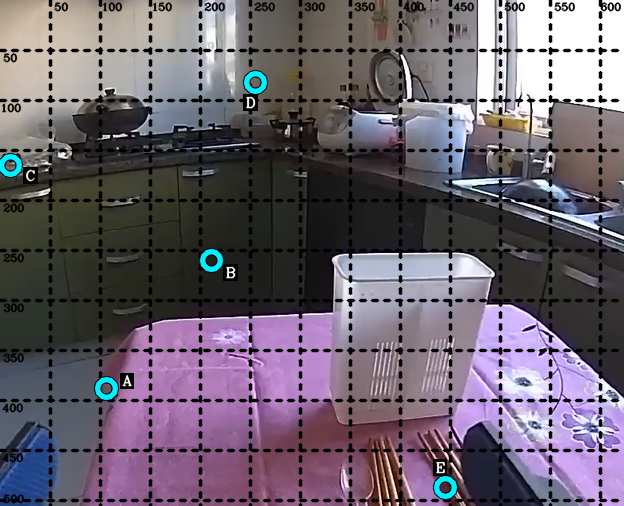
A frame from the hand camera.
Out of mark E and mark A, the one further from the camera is mark A.
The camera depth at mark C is 153 cm.
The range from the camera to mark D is 242 cm.
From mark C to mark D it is 133 cm.
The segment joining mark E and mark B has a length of 170 cm.
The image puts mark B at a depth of 198 cm.
